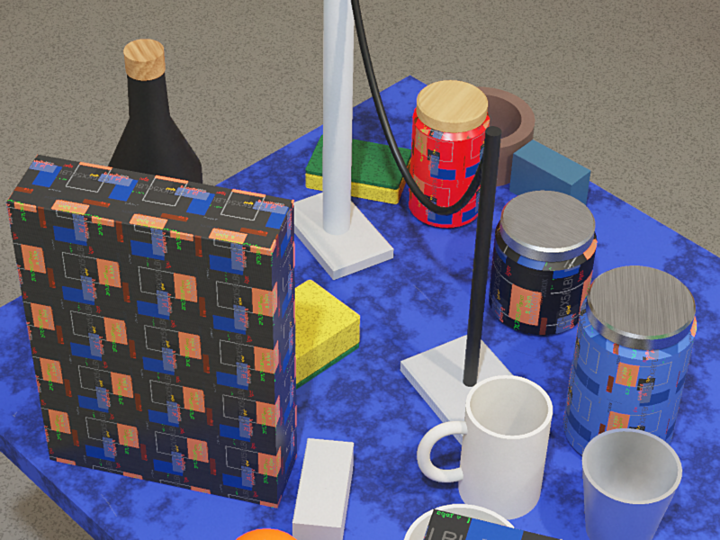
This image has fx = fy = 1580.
Q: Tell me how far into the scene the box seen at <160, 326> sits, measured from the camera. Use meters.
A: 1.14
Q: What distance is the block seen at <547, 173> from the camera at, in meters?
A: 1.49
Q: Tell me the distance from the viewpoint to the jar seen at <542, 262>. Use meters.
A: 1.34
Q: If I'm looking through this camera, how far away is the spot at <4, 509>, in meters?
A: 2.04
Q: What is the distance between the camera and the spot at <573, 441>, in meters?
A: 1.29
Q: Q: distance between the jar seen at <542, 262> and the box seen at <160, 326>, in meters?
A: 0.36
